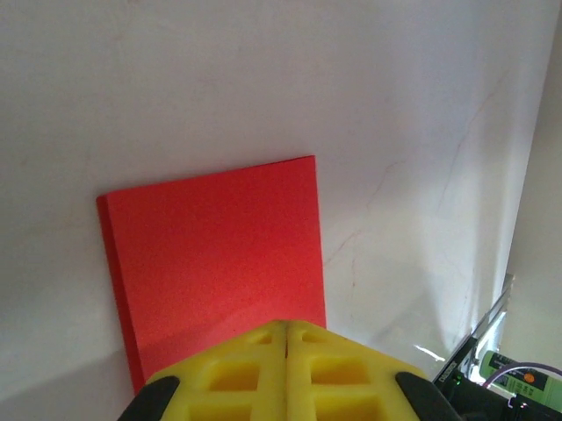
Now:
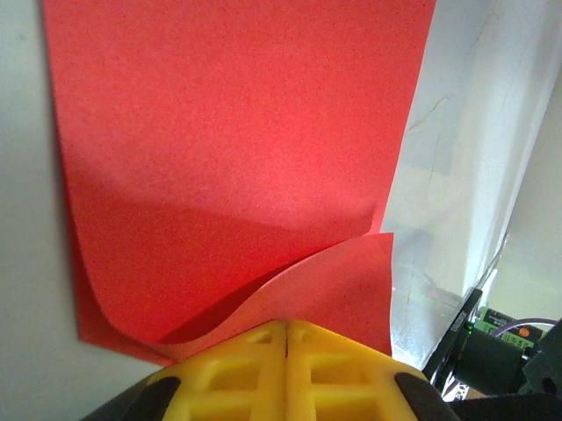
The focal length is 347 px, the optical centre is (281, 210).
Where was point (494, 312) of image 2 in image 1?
[500, 357]
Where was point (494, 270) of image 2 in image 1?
[501, 313]
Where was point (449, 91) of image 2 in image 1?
[355, 231]
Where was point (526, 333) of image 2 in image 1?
[531, 379]
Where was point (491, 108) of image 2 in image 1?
[422, 212]
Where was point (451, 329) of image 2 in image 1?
[439, 379]
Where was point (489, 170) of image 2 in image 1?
[443, 248]
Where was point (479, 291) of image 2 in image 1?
[475, 339]
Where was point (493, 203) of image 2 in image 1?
[467, 266]
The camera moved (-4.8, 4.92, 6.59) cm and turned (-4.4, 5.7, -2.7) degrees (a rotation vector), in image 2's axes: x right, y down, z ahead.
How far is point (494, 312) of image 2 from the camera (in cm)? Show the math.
Same point in image 1: (500, 357)
Lens distortion: small
Without the rotation = (500, 357) rotated by (4.4, -5.7, 2.7) degrees = (443, 328)
Parallax in x = 443 - 494 = -51 px
Pixels from centre = 443 - 281 = 162 px
Depth = (focal length · move right - pixels from centre · move ahead) / parallax = (347 · (-4.8) - 162 · 6.59) / (-51) = (-1665.6 - 1067.58) / (-51) = -2733.18 / (-51) = 53.6 cm
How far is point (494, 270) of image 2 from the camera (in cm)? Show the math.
Same point in image 1: (501, 313)
Lens distortion: small
Without the rotation = (501, 313) rotated by (4.4, -5.7, 2.7) degrees = (448, 289)
Parallax in x = 448 - 494 = -46 px
Pixels from centre = 448 - 281 = 167 px
Depth = (focal length · move right - pixels from centre · move ahead) / parallax = (347 · (-4.8) - 167 · 6.59) / (-46) = (-1665.6 - 1100.53) / (-46) = -2766.13 / (-46) = 60.1 cm
